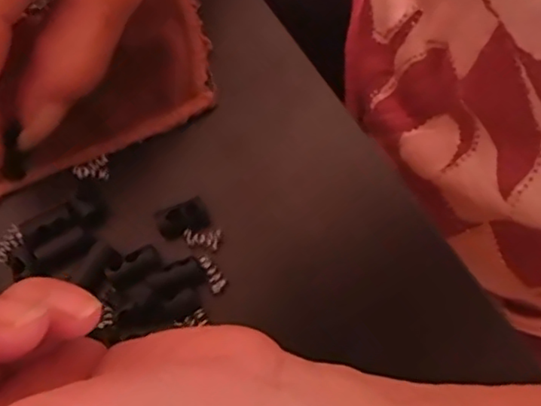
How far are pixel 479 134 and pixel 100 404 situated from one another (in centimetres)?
21.4

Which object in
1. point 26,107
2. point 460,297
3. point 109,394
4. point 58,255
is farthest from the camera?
point 460,297

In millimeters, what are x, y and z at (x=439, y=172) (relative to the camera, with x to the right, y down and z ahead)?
(85, -16, 301)

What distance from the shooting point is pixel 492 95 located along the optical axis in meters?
0.25

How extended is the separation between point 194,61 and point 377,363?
25.5 cm

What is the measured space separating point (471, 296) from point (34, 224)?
0.30m

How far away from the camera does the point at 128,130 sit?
23.2 cm

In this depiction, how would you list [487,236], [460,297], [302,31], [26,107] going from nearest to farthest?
[26,107] < [487,236] < [460,297] < [302,31]

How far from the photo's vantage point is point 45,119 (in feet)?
0.67

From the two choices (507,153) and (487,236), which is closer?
(507,153)

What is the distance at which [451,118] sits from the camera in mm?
299

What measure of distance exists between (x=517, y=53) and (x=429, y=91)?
0.09m

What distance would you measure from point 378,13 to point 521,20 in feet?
0.51

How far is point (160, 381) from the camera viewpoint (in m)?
0.13

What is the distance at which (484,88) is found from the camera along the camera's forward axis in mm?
258

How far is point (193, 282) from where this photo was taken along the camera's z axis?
21.1 centimetres

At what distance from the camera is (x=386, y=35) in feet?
1.15

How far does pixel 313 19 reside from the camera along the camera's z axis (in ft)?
1.79

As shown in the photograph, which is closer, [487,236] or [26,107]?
[26,107]

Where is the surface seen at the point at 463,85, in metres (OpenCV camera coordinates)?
(0.088, -0.054, 0.274)

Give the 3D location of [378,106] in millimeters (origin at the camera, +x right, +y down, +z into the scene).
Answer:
(64, -57, 355)

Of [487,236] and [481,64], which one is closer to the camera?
[481,64]
